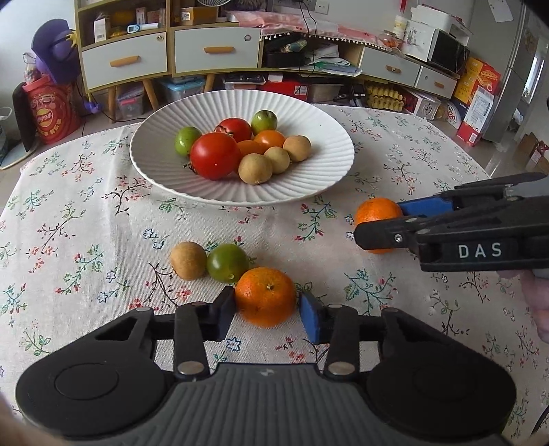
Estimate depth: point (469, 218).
0.086 metres

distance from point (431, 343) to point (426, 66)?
1.739 metres

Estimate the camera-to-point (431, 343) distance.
0.063 metres

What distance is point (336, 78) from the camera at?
1.099 metres

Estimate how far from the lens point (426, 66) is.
1.078 metres

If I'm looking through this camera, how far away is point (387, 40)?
1.048 metres

